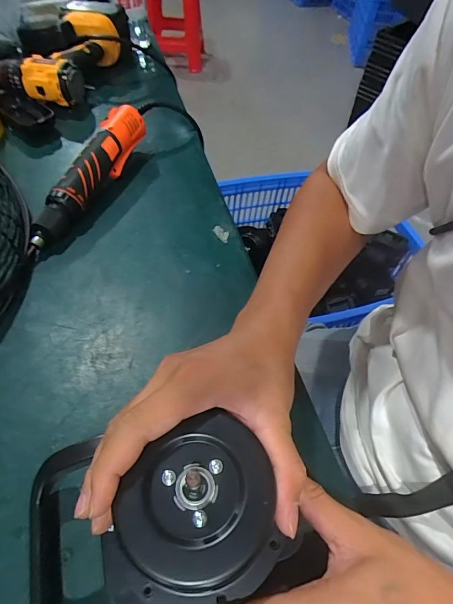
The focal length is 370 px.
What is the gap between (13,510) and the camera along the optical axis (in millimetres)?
271

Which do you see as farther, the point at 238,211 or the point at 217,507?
the point at 238,211

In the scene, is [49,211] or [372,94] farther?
[372,94]

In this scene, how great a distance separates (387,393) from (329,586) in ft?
0.73

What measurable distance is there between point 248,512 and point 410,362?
9.50 inches

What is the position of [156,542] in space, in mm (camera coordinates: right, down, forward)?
(-36, 121, 187)

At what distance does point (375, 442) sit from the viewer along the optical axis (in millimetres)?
385

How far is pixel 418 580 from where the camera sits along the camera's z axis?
0.20 meters

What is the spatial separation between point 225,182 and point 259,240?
7.74 inches

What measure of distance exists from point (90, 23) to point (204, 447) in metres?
0.78

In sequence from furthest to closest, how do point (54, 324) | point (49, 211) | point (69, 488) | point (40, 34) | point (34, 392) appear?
point (40, 34) > point (49, 211) > point (54, 324) > point (34, 392) > point (69, 488)

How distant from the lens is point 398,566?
0.678 ft

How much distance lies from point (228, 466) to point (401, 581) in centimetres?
11.0

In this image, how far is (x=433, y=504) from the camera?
1.096 feet

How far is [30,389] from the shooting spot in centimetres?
32.5

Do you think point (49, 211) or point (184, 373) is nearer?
point (184, 373)

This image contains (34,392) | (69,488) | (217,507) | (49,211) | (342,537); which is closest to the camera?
(217,507)

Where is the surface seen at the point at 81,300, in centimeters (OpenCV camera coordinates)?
(-15.0, -0.1, 38.3)

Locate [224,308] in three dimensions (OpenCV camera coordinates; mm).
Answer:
(-2, 7, 387)

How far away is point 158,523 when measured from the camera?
19.2 centimetres

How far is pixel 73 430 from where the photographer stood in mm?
306

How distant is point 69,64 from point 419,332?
63.7cm

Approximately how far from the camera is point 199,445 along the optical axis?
0.706ft
